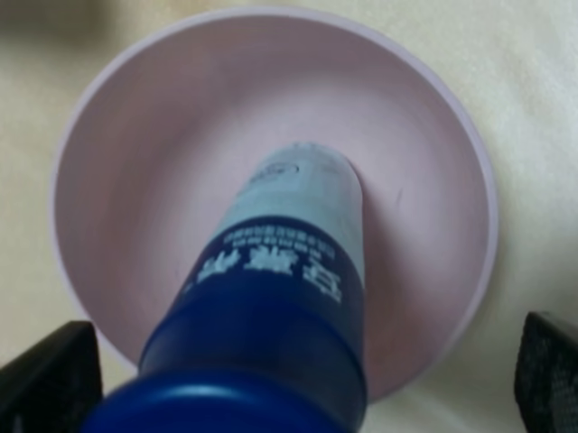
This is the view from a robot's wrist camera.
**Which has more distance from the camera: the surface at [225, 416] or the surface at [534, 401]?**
surface at [534, 401]

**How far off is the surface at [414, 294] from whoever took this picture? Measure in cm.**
22.1

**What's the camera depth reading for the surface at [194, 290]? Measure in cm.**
11.2

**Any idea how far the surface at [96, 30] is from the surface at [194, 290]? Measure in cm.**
16.6

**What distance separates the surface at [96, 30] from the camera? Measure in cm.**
23.4

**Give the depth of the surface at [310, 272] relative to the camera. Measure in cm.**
11.7

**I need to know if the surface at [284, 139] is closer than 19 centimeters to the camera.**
No

